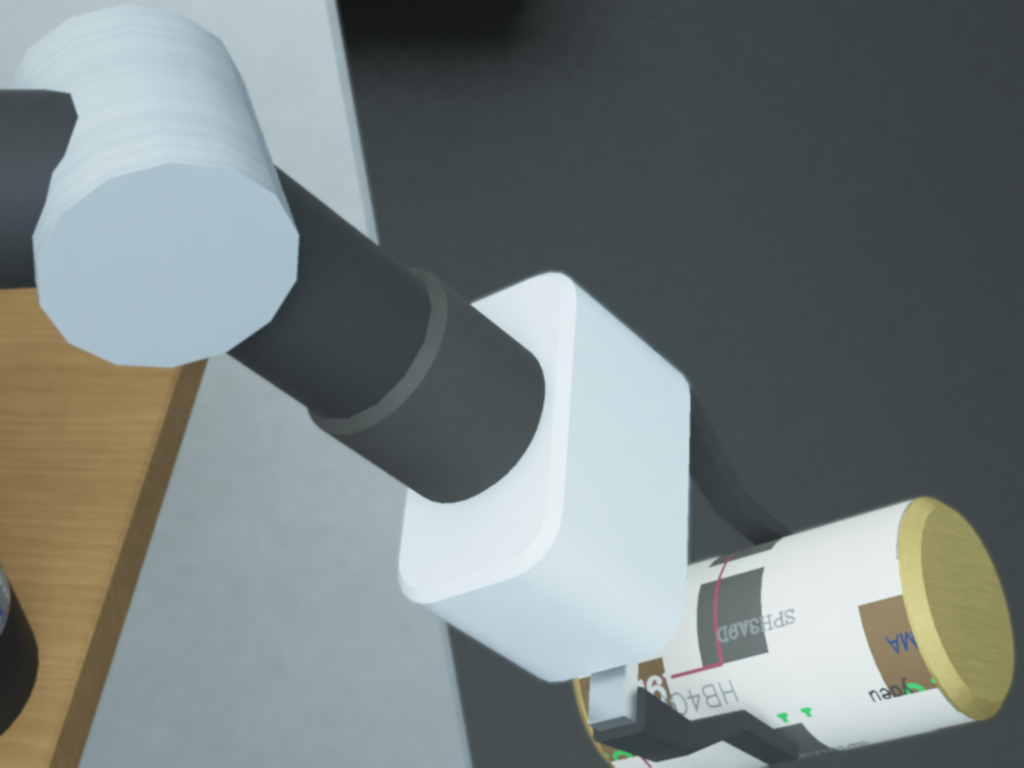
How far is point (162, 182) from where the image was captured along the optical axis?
34.7 cm

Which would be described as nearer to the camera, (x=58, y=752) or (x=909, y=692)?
(x=909, y=692)

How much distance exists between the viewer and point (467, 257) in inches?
87.50

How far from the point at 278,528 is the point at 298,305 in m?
1.00

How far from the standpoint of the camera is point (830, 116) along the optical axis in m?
2.36

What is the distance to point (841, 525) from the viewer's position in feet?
1.72

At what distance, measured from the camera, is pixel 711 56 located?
8.112ft

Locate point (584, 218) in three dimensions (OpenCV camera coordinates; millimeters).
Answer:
(93, -211, 2256)

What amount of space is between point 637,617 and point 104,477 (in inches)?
14.70

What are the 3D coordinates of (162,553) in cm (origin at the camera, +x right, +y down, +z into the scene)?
(-27.8, 13.5, 140.8)

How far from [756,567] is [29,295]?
444 mm

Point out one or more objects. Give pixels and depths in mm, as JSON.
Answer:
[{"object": "can", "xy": [837, 637], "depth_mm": 500}]

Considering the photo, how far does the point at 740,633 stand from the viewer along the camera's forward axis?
0.52m

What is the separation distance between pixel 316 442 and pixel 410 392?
887mm

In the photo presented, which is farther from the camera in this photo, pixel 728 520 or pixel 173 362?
pixel 728 520

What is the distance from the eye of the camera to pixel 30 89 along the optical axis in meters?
0.37

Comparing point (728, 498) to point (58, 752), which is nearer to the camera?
point (728, 498)

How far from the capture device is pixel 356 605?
143.0 cm
